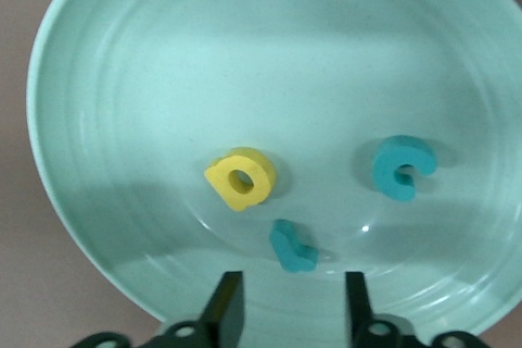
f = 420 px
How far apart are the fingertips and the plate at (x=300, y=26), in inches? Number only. 4.0
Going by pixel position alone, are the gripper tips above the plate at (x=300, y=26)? no
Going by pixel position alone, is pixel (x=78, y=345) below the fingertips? yes
